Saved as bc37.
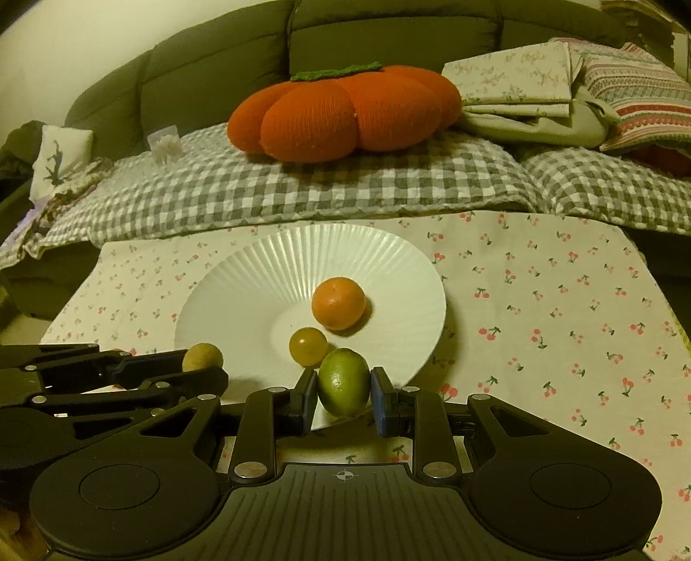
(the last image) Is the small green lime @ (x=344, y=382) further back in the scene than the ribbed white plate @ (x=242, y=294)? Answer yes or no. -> no
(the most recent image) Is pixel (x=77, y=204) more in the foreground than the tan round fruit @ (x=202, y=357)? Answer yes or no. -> no
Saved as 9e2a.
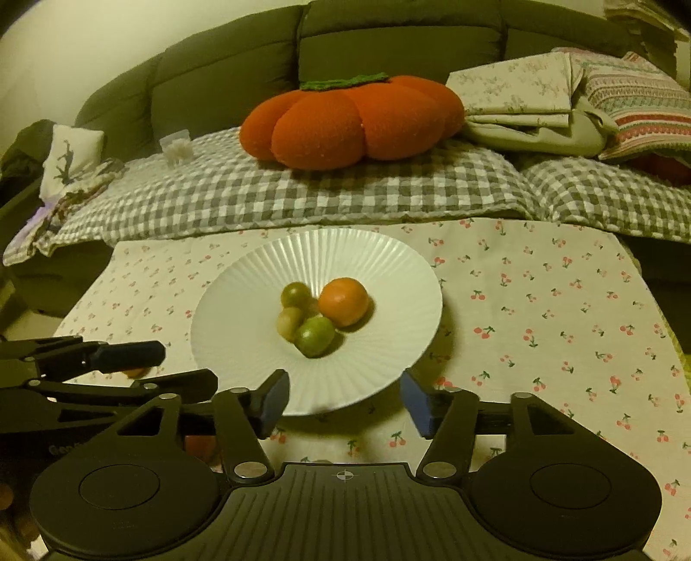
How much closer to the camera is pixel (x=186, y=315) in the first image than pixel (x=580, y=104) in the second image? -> 138 mm
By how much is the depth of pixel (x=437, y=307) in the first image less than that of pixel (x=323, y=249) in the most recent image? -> 114 mm
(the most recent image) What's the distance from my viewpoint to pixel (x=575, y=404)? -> 188 mm
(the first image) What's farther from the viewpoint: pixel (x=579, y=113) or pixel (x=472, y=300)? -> pixel (x=579, y=113)
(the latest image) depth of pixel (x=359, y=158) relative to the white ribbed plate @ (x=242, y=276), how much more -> 88 mm
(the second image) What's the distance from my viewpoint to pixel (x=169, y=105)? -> 846 mm
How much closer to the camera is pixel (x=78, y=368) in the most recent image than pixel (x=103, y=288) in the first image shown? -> 233 mm
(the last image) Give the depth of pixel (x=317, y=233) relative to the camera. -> 337 mm
